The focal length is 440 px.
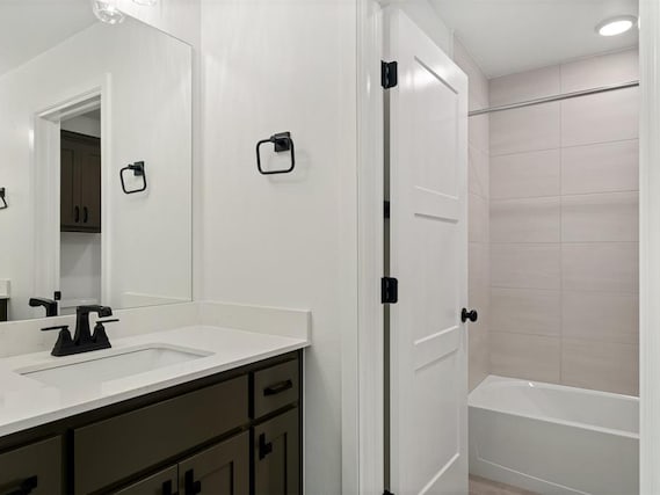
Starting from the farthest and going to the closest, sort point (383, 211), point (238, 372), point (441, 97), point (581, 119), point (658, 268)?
1. point (581, 119)
2. point (441, 97)
3. point (383, 211)
4. point (238, 372)
5. point (658, 268)

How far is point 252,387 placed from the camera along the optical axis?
1.38m

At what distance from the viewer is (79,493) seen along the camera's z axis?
3.11ft

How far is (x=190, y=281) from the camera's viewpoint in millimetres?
1922

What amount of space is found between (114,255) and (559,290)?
275cm

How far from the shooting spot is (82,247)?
159 centimetres

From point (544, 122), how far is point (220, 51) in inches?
88.9

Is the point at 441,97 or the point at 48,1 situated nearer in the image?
the point at 48,1

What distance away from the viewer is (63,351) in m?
1.35

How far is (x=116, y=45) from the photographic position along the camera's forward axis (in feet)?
5.49

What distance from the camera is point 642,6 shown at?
3.52 feet

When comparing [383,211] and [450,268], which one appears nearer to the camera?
[383,211]

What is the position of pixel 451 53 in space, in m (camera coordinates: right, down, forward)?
(0.71, -1.13, 2.55)

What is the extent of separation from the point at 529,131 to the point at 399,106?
1.91 metres

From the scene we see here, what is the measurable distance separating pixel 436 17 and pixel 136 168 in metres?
1.74

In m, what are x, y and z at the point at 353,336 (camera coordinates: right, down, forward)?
(0.08, 0.31, 1.50)

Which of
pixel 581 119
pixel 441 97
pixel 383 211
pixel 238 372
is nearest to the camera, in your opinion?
pixel 238 372

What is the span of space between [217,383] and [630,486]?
2105 millimetres

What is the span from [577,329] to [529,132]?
4.55 ft

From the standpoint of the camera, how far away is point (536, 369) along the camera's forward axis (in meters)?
3.06

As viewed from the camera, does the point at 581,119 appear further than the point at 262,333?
Yes

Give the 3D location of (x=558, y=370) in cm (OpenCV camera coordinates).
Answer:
(156, 84, 300)

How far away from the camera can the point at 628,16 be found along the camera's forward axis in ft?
7.75
